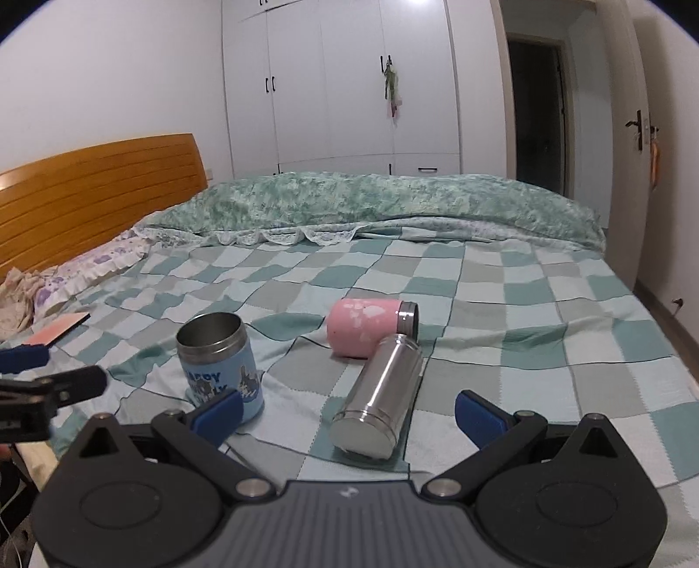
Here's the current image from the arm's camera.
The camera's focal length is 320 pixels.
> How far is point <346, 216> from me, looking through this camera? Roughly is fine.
1.0 m
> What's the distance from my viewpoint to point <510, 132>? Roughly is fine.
1.6 m
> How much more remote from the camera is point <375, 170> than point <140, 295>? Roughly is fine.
1.2 m
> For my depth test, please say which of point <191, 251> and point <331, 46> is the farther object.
point <331, 46>
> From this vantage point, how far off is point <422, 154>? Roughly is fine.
1.8 m
